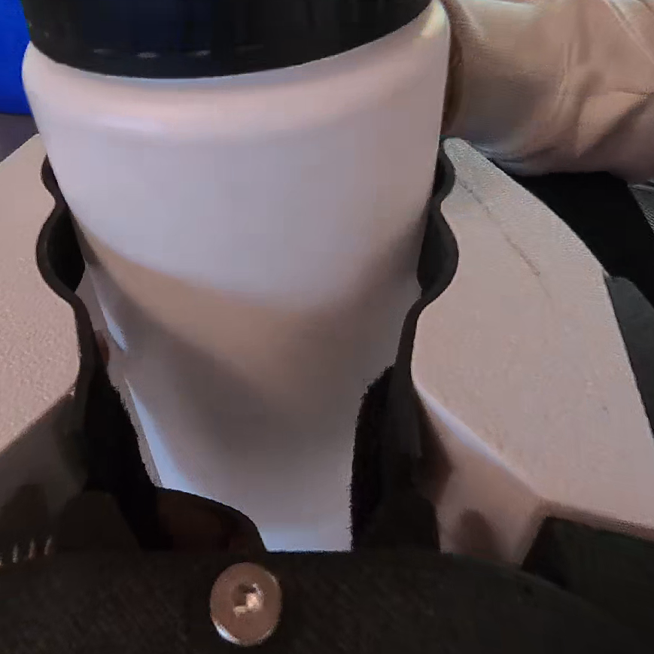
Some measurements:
Is the spot at (347, 502) nearer to the camera than the spot at (476, 104), or the other way round?
The spot at (347, 502)
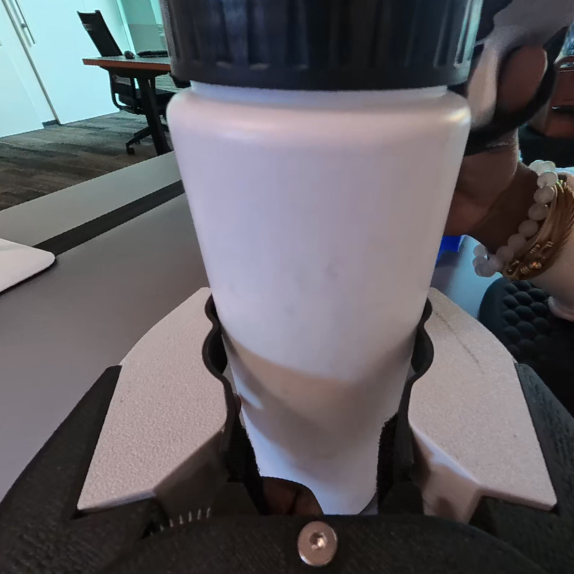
Is the grey tabletop at (31, 346) nearer to the camera than the white bottle at (319, 252), or the other way round?
The white bottle
